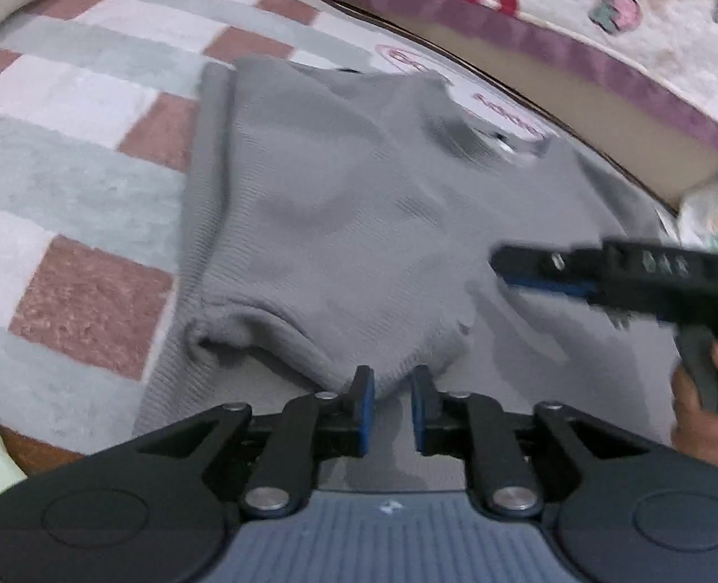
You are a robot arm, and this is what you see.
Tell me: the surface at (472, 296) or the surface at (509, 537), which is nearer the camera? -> the surface at (509, 537)
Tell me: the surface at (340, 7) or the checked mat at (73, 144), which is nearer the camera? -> the checked mat at (73, 144)
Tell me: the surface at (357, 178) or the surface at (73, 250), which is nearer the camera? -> the surface at (73, 250)
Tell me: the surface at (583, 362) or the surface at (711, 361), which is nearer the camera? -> the surface at (711, 361)
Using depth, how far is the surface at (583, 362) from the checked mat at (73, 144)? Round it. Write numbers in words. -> fourteen inches
